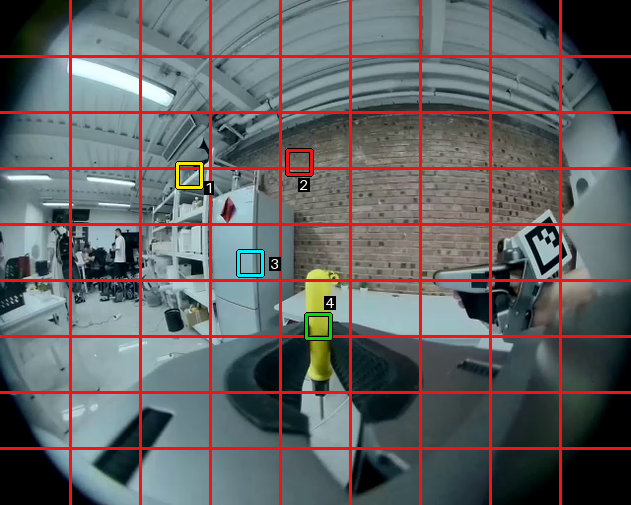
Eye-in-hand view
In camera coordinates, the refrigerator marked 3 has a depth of 0.91m.
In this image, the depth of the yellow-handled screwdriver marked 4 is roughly 0.10m.
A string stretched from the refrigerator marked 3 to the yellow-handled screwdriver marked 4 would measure 0.91m.
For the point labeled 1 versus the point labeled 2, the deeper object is the point labeled 1.
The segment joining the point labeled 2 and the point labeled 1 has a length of 2.12m.
